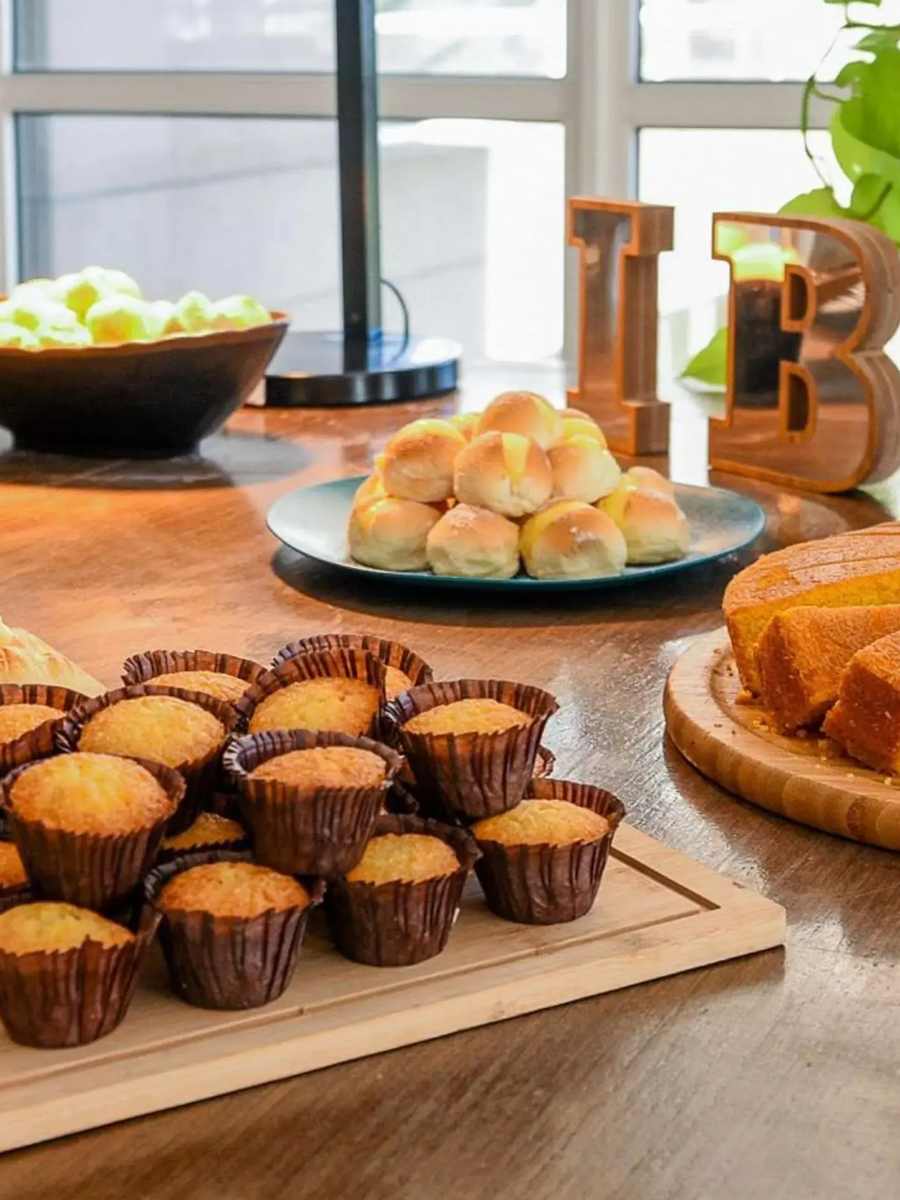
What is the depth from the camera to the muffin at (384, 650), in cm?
96.3
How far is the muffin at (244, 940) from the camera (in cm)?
78.4
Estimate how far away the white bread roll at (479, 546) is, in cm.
142.0
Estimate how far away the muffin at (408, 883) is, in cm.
82.2
